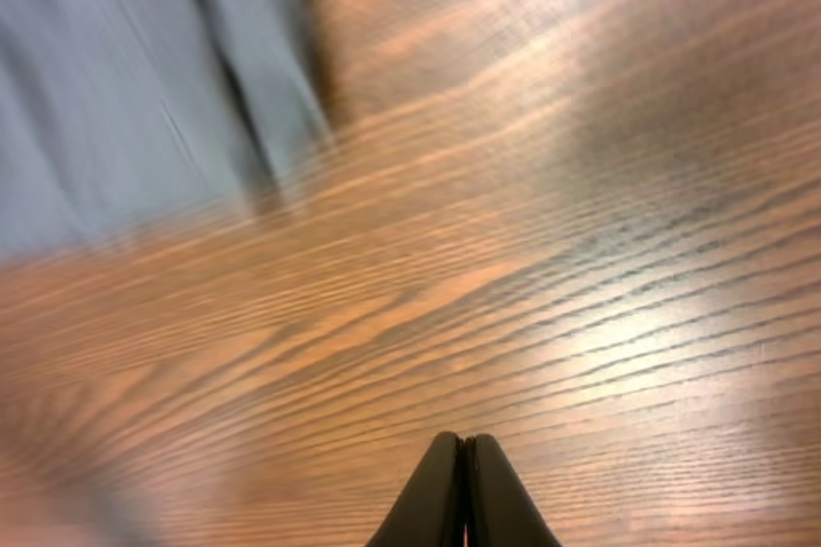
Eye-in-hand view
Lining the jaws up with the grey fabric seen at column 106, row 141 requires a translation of 170 mm to the left and 25 mm up.
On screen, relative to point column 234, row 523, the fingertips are higher.
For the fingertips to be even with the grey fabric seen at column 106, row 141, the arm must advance 174 mm.
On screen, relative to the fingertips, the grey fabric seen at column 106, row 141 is higher.
